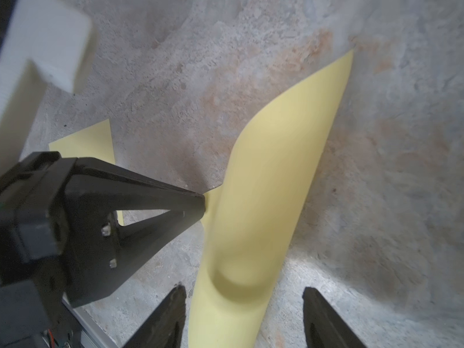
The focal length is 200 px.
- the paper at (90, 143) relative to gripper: Left 18.1 centimeters; up 2.6 centimeters; forward 16.0 centimeters
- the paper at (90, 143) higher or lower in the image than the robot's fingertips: Higher
